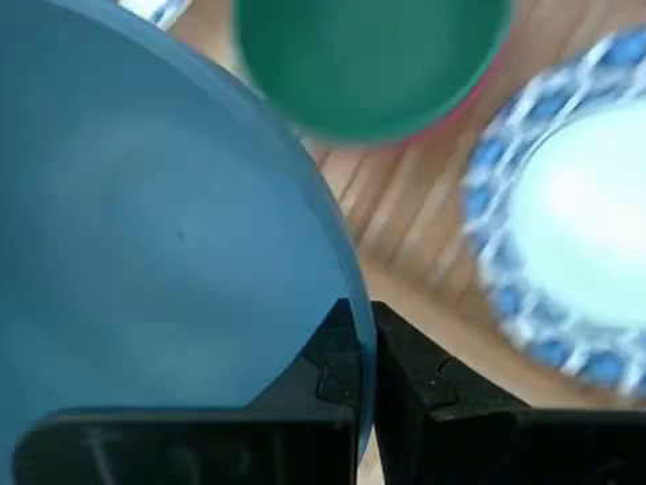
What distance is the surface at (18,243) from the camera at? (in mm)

138 mm

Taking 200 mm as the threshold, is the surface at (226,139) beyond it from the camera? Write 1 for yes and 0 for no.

0

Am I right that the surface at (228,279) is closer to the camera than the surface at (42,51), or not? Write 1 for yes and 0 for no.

0

